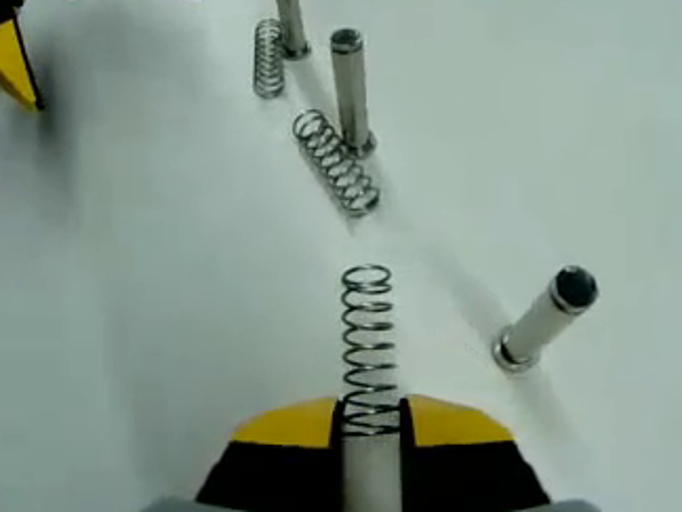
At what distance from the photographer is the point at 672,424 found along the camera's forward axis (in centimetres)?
12.1

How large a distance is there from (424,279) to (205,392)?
0.288ft

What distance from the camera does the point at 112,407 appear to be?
145mm

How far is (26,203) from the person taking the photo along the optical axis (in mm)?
193

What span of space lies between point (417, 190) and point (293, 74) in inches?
3.74

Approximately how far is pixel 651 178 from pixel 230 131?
7.85 inches

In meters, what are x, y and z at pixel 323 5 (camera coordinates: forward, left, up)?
(0.242, 0.013, 0.153)

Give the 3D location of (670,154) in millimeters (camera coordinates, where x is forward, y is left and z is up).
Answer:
(171, -162, 44)

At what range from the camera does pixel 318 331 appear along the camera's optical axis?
6.03 inches

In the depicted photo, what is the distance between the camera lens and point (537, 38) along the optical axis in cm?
21.4

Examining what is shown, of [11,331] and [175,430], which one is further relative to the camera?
[11,331]

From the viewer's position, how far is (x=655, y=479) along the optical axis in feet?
0.371

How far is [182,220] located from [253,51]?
4.34 inches

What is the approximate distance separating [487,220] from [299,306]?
7.8 cm

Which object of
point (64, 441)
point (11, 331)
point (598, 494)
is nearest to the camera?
point (598, 494)

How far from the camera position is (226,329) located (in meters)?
0.156

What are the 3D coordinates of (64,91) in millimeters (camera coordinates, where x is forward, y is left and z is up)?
(232, 181, 97)

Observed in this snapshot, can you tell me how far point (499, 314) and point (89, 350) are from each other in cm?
15.7

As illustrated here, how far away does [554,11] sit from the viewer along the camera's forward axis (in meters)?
0.226

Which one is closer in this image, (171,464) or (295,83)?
(171,464)

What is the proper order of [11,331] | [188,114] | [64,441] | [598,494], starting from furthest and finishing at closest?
[188,114], [11,331], [64,441], [598,494]

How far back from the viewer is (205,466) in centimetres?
13.4
